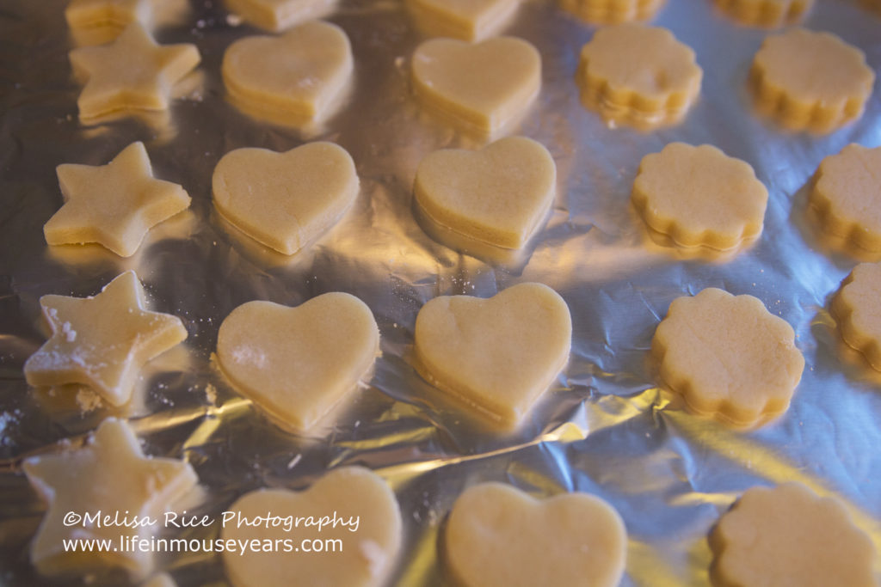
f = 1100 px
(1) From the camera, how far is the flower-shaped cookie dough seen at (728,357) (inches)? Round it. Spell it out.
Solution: Eleven inches
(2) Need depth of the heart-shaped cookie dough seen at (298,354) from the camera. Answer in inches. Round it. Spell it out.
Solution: Ten inches
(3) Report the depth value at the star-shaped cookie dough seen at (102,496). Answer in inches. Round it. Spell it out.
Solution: Ten inches
